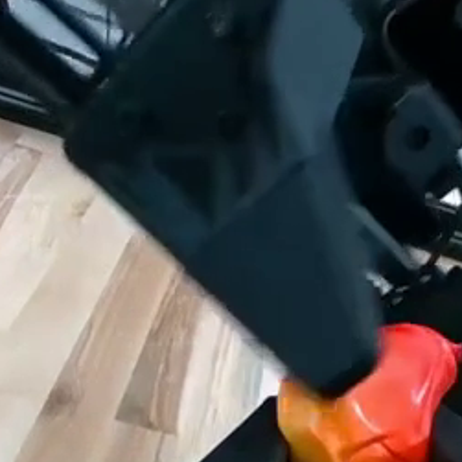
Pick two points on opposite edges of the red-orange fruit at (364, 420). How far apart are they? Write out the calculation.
Real size ≈ 2.3 cm
Opposite edges: (279, 392), (429, 442)
Size in the image = √((429 - 279)² + (442 - 392)²) = 158 px
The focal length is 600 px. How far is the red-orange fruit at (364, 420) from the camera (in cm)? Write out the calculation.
Depth = focal length · real size / size in the image = 600 · 2.3 / 158 = 8.7 cm
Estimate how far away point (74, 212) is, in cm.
50.3
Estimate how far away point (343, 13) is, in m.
0.11
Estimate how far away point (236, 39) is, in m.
0.11
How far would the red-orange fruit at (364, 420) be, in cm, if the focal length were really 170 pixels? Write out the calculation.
Depth = focal length · real size / size in the image = 170 · 2.3 / 158 = 2.5 cm
